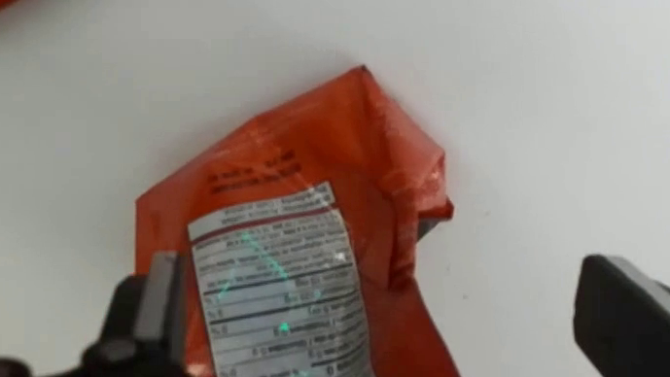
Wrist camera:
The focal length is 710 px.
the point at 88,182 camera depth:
27.8 cm
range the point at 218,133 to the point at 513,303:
13.7 cm
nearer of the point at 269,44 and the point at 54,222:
the point at 269,44
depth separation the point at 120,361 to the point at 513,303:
18.8 cm
